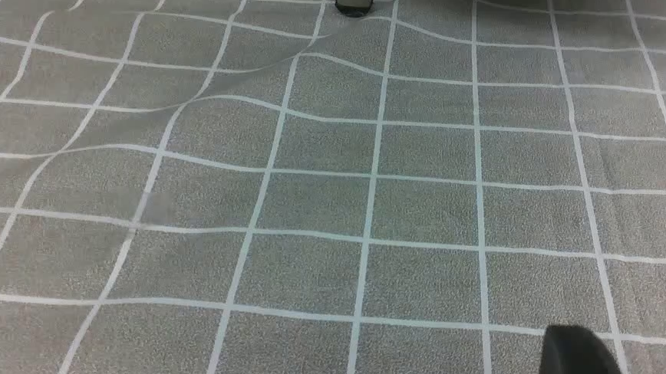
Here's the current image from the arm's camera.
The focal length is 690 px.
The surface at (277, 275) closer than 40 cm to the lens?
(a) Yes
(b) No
(a)
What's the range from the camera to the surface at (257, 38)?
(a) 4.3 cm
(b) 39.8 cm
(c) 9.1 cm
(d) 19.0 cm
(b)
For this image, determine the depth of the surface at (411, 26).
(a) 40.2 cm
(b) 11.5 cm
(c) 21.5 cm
(a)
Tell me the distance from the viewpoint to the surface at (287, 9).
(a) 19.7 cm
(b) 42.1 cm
(b)
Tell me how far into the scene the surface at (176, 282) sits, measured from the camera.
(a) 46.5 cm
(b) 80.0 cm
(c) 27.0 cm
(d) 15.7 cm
(c)
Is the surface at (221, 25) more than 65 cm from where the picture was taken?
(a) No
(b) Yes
(a)
